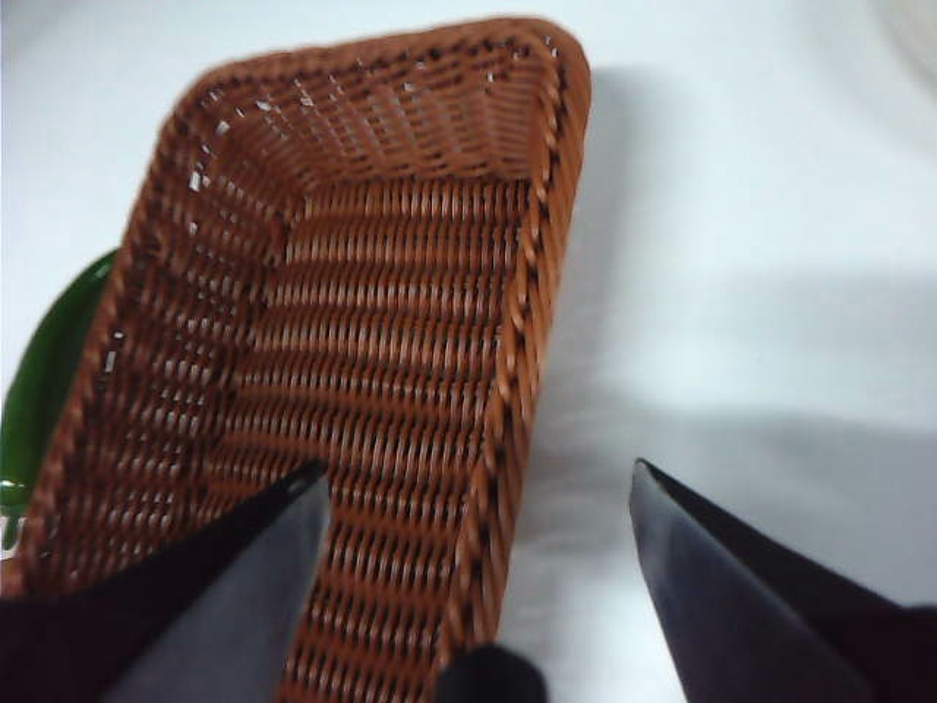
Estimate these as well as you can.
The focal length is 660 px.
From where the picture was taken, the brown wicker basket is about 29.7 cm away.
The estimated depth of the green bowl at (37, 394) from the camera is 30.6 cm.
